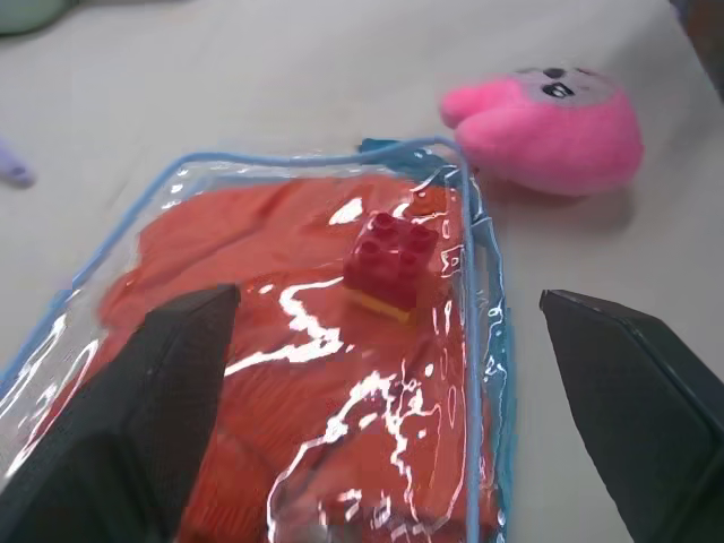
pixel (518, 108) camera depth: 21.5 centimetres
depth at pixel (672, 337): 7.0 centimetres
distance from pixel (591, 88) to pixel (577, 419): 19.7 centimetres
pixel (577, 419) camera distance: 8.5 centimetres
